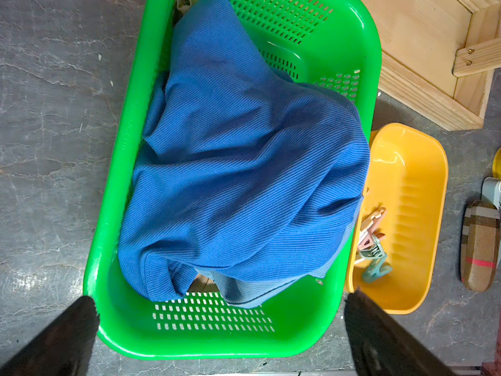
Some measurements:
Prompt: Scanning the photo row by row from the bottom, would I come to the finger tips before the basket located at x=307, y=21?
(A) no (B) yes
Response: (B) yes

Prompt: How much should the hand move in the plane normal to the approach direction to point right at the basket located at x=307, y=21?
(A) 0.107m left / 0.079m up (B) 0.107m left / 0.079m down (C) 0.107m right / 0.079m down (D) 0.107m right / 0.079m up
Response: (D) 0.107m right / 0.079m up

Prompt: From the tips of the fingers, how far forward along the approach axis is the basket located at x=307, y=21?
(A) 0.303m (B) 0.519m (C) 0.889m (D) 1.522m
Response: (A) 0.303m

